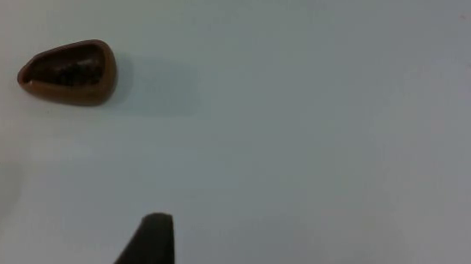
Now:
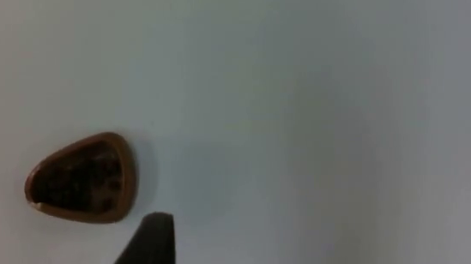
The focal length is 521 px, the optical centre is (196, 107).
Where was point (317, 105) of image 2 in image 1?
[267, 42]
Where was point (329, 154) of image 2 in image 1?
[275, 71]
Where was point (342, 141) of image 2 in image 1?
[286, 63]
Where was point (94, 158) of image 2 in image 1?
[81, 62]
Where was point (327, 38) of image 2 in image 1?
[276, 5]
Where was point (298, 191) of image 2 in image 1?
[250, 92]
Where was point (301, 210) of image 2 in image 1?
[252, 104]
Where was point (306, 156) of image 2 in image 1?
[257, 71]
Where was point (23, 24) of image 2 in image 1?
out of view
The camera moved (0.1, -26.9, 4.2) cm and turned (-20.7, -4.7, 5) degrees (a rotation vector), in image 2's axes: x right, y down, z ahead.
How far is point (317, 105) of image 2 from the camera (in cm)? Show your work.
Same point in image 1: (267, 42)
Lens distortion: small
Without the rotation = (267, 42) rotated by (20.7, 4.7, -5) degrees = (307, -180)
Disparity in y = -180 - 105 = -285 px
Pixels from centre = -180 - 107 = -287 px
Depth = (focal length * move down - pixels from centre * move ahead) / disparity = (521 * (-26.9) - (-287) * 4.2) / (-285) = (-14014.9 - (-1205.4)) / (-285) = -12809.5 / (-285) = 44.9 cm
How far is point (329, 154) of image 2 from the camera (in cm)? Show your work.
Same point in image 1: (275, 71)
Lens distortion: small
Without the rotation = (275, 71) rotated by (20.7, 4.7, -5) degrees = (317, -144)
Disparity in y = -144 - 154 = -298 px
Pixels from centre = -144 - 107 = -251 px
Depth = (focal length * move down - pixels from centre * move ahead) / disparity = (521 * (-26.9) - (-251) * 4.2) / (-298) = (-14014.9 - (-1054.2)) / (-298) = -12960.7 / (-298) = 43.5 cm
